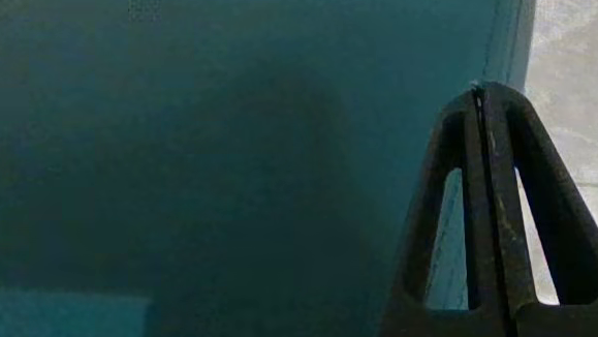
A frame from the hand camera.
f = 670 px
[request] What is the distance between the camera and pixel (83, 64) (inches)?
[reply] approx. 7.9in
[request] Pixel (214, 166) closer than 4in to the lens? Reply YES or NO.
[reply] NO
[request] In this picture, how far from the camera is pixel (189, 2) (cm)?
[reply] approx. 20.8cm
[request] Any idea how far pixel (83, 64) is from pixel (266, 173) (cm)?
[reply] approx. 6.9cm
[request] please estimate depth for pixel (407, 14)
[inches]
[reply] approx. 7.5in
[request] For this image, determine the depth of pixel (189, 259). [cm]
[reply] approx. 16.0cm
